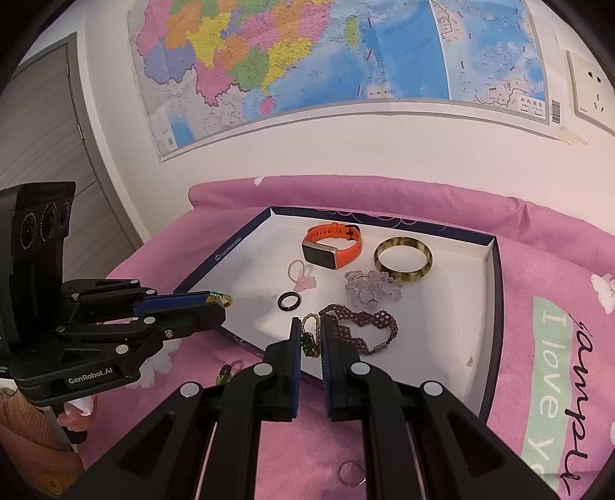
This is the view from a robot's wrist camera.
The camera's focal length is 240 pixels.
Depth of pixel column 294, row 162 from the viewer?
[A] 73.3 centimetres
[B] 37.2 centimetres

B

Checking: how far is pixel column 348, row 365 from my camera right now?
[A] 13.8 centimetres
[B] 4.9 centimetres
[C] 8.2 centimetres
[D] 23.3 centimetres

C

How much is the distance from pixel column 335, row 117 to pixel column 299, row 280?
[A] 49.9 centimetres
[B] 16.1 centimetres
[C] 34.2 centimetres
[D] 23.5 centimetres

D

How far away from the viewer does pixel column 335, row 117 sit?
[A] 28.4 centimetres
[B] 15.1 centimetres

A

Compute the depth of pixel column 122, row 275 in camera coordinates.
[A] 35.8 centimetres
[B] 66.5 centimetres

A

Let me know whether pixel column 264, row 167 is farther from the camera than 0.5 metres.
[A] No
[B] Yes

A

